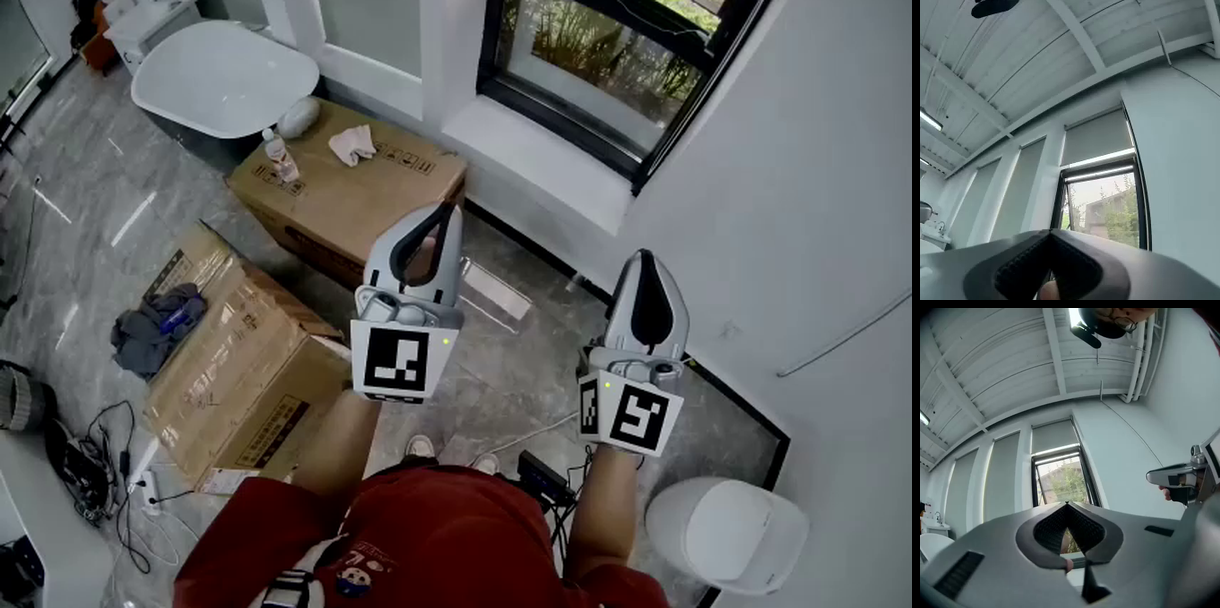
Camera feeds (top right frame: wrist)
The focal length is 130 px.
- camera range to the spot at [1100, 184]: 4.0 ft
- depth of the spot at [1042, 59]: 4.5 ft
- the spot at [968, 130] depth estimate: 7.7 ft
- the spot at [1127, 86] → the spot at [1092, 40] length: 1.9 ft
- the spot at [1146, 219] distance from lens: 2.4 ft
